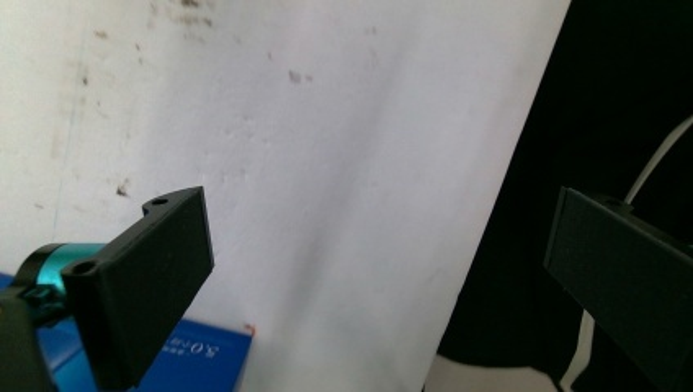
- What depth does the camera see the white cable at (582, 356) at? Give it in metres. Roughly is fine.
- 0.35 m.
